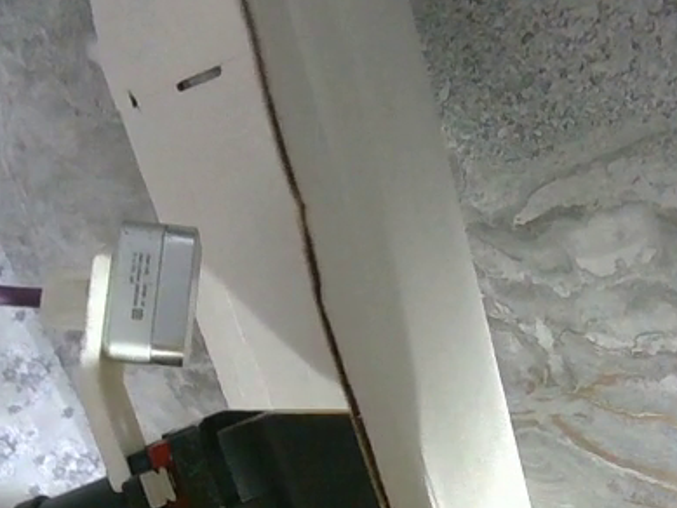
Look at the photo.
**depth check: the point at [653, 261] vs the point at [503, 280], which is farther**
the point at [503, 280]

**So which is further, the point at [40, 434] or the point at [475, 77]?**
the point at [40, 434]

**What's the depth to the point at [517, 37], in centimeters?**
16.2 centimeters

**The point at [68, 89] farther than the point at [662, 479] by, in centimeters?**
21.9 centimeters

